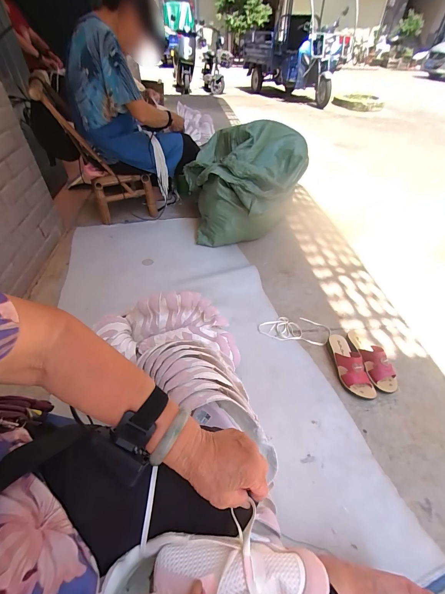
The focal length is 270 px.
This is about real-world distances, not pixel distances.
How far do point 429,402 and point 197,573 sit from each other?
853 mm

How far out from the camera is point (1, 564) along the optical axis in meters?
0.214

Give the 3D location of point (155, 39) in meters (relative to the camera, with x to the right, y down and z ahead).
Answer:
(-0.303, -1.159, 1.216)

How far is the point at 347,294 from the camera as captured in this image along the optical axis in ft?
3.757

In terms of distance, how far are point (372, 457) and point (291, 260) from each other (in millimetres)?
818

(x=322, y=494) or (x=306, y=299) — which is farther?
(x=306, y=299)

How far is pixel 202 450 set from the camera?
0.282 meters

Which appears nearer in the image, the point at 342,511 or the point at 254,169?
the point at 342,511

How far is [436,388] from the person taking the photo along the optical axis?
33.45 inches

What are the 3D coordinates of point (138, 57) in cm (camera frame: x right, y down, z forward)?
(-41.6, -119.4, 134.7)

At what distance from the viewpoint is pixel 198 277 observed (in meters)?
1.162

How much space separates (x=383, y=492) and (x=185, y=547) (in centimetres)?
57.8

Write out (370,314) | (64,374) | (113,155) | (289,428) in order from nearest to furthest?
(64,374) → (289,428) → (370,314) → (113,155)

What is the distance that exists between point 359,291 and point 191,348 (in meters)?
0.861

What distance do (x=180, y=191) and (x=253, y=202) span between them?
2.087ft

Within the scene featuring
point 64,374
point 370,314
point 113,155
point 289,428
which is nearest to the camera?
point 64,374

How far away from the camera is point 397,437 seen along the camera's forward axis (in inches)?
29.35

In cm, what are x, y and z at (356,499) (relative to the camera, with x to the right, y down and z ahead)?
(31.3, 47.5, 63.5)

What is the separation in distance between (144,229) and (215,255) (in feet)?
1.330

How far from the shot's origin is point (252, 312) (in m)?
1.014

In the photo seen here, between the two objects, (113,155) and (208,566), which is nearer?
(208,566)

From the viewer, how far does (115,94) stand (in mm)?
1075

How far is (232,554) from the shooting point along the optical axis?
0.939 feet
